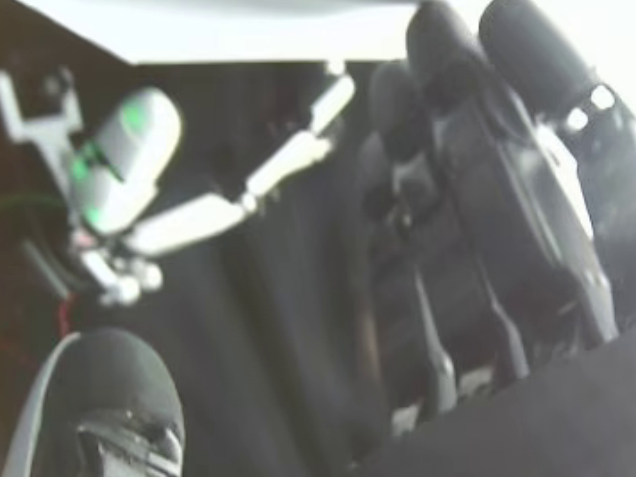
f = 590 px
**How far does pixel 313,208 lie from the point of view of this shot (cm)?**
77.9 cm from the camera.

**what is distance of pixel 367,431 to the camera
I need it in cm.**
About 81.3 cm.

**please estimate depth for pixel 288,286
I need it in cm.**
About 80.3 cm.

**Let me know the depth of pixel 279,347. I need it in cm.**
I'd say 82.0 cm.

